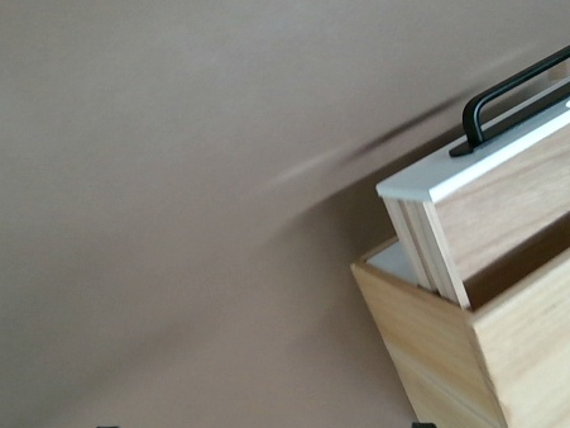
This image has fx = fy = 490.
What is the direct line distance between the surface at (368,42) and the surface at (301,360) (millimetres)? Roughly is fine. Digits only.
340
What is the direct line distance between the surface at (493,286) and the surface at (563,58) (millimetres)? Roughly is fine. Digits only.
200
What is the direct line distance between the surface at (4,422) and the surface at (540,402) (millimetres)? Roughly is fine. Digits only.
465
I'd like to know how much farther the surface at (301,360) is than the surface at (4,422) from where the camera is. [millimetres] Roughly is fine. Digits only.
92
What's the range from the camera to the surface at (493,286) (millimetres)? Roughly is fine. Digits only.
437
